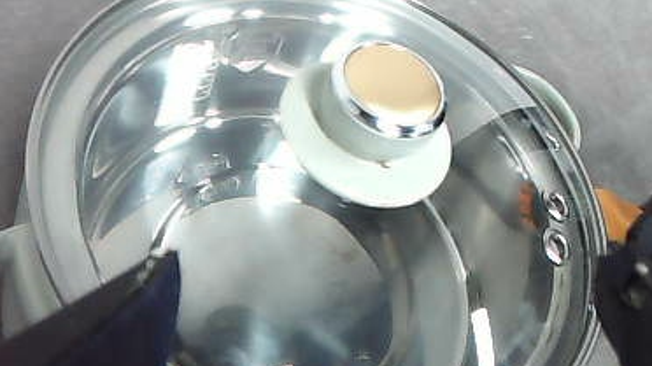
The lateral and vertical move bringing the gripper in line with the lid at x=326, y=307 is 34 millimeters left and 172 millimeters down.
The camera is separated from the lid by 420 millimeters.
